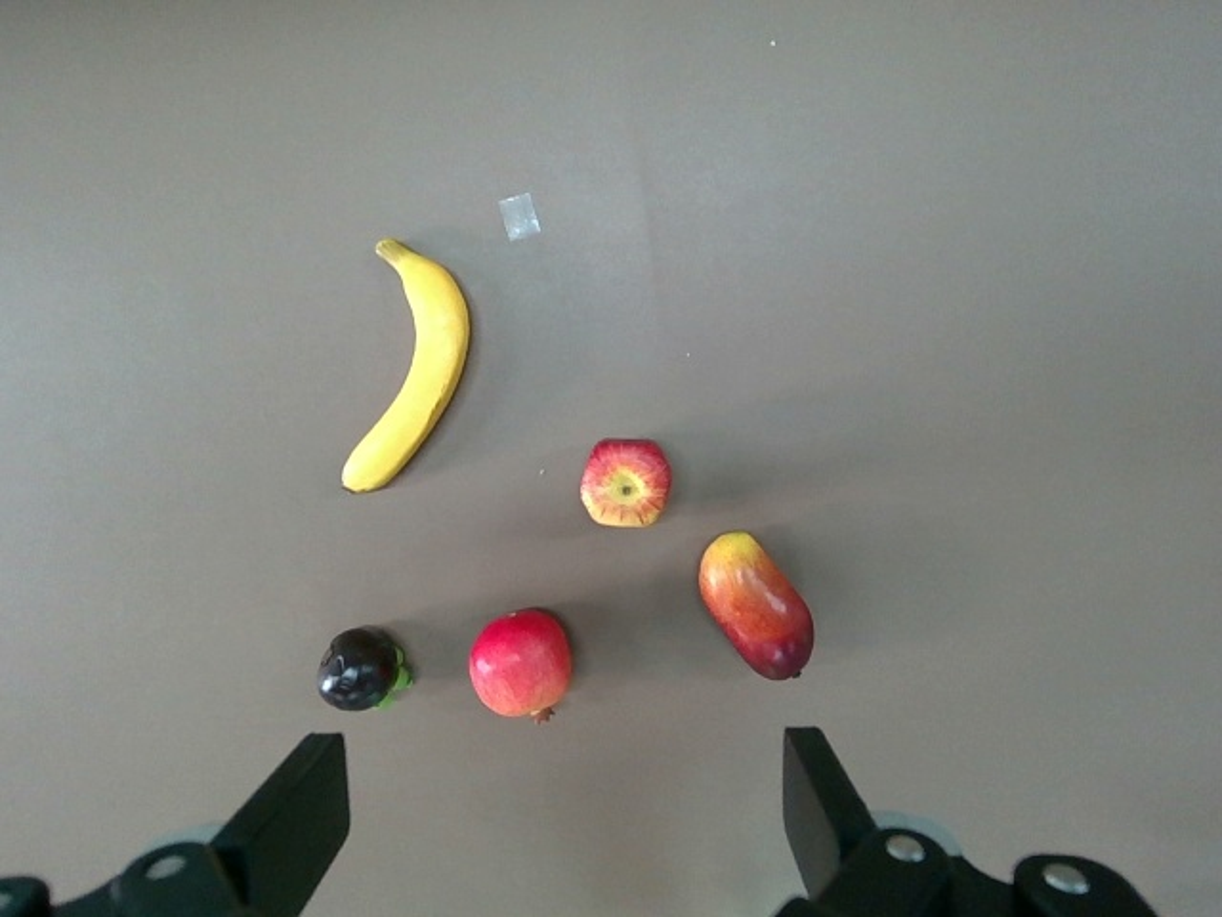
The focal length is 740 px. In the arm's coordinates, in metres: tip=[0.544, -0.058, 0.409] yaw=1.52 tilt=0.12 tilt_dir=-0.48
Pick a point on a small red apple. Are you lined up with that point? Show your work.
Small red apple: pixel (627, 482)
Going straight down, the gripper lands at: (627, 455)
Offset right in the picture: about -0.001 m
Offset up in the picture: about -0.018 m
Picture right, in the arm's axes = (cos(yaw), sin(yaw)) = (cos(1.52), sin(1.52)) = (0.051, 0.999)
Picture up, in the arm's axes = (-sin(yaw), cos(yaw)) = (-0.999, 0.051)
Move = offset right * picture right + offset up * picture up = -0.001 * (0.051, 0.999) + (-0.018) * (-0.999, 0.051) = (0.018, -0.002) m
Target = tip + move = (0.544, -0.058) + (0.018, -0.002) = (0.562, -0.060) m
Distance to move = sqrt(0.018^2 + (-0.002)^2) = 0.018 m
Lined up (within 0.02 m)? 0.018 < 0.02, so yes
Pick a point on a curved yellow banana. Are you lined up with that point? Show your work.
Curved yellow banana: pixel (413, 371)
Going straight down, the gripper lands at: (627, 455)
Offset right in the picture: about -0.155 m
Offset up in the picture: about 0.060 m
Picture right, in the arm's axes = (cos(yaw), sin(yaw)) = (cos(1.52), sin(1.52)) = (0.051, 0.999)
Picture up, in the arm's axes = (-sin(yaw), cos(yaw)) = (-0.999, 0.051)
Move = offset right * picture right + offset up * picture up = -0.155 * (0.051, 0.999) + 0.060 * (-0.999, 0.051) = (-0.068, -0.152) m
Target = tip + move = (0.544, -0.058) + (-0.068, -0.152) = (0.476, -0.210) m
Distance to move = sqrt((-0.068)^2 + (-0.152)^2) = 0.167 m
Lined up (within 0.02 m)? 0.167 >= 0.02, so no
